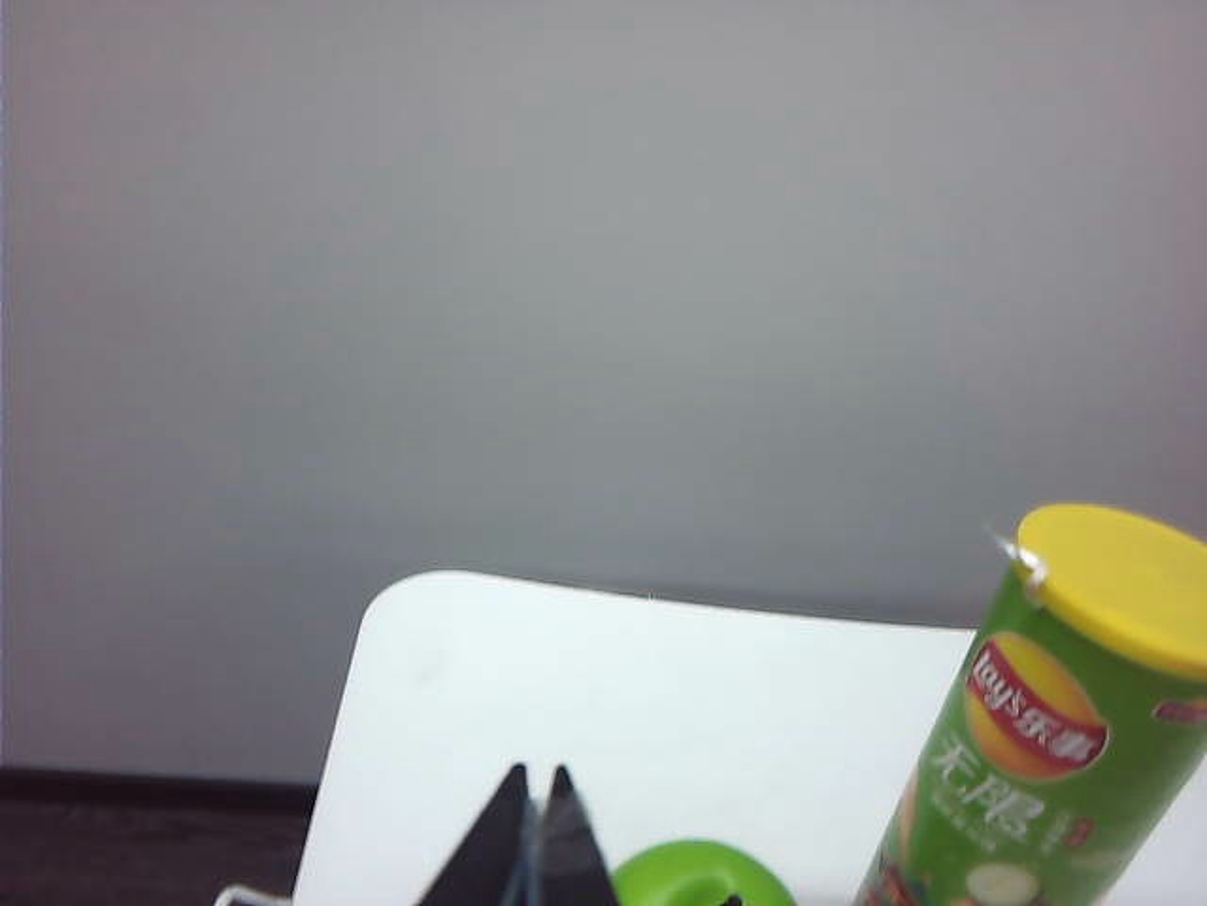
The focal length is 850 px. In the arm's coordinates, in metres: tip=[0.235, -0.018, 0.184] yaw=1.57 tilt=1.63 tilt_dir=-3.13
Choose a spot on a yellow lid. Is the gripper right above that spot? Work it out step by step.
Yellow lid: pixel (1124, 584)
Spot straight below the gripper: below the picture
Error right in the picture: about 0.149 m
Error up in the picture: about 0.126 m
Picture right, in the arm's axes = (cos(yaw), sin(yaw)) = (cos(1.57), sin(1.57)) = (0.001, 1.000)
Picture up, in the arm's axes = (-sin(yaw), cos(yaw)) = (-1.000, 0.001)
Move = error right * picture right + error up * picture up = 0.149 * (0.001, 1.000) + 0.126 * (-1.000, 0.001) = (-0.126, 0.149) m
Target = tip + move = (0.235, -0.018) + (-0.126, 0.149) = (0.109, 0.131) m
Length of the move = sqrt((-0.126)^2 + 0.149^2) = 0.195 m
Lined up (within 0.02 m)? 0.195 >= 0.02, so no
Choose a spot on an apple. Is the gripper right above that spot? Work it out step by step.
Apple: pixel (685, 872)
Spot straight below the gripper: below the picture
Error right in the picture: about 0.049 m
Error up in the picture: about 0.131 m
Picture right, in the arm's axes = (cos(yaw), sin(yaw)) = (cos(1.57), sin(1.57)) = (0.001, 1.000)
Picture up, in the arm's axes = (-sin(yaw), cos(yaw)) = (-1.000, 0.001)
Move = error right * picture right + error up * picture up = 0.049 * (0.001, 1.000) + 0.131 * (-1.000, 0.001) = (-0.131, 0.049) m
Target = tip + move = (0.235, -0.018) + (-0.131, 0.049) = (0.104, 0.031) m
Length of the move = sqrt((-0.131)^2 + 0.049^2) = 0.140 m
Lined up (within 0.02 m)? 0.140 >= 0.02, so no
